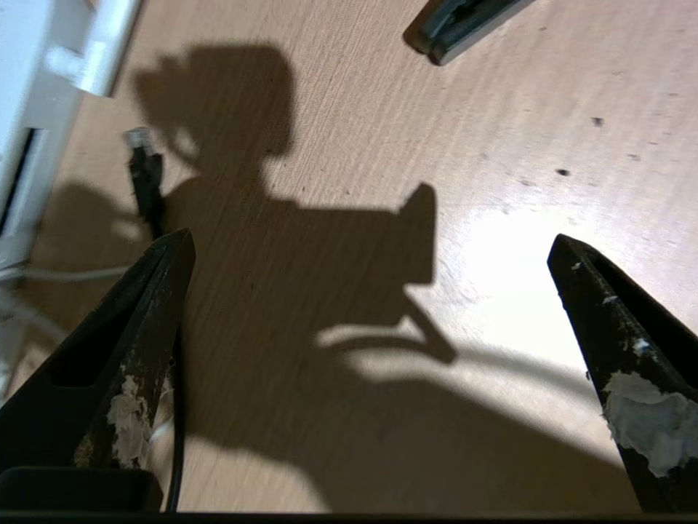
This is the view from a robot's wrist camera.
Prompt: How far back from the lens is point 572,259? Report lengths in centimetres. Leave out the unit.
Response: 10.7

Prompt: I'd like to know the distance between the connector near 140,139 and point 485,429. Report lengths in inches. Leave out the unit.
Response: 8.6

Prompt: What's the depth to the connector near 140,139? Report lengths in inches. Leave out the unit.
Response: 9.1

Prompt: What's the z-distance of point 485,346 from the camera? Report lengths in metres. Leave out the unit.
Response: 0.225

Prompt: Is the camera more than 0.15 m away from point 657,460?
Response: nope

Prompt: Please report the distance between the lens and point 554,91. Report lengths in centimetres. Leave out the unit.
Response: 21.1

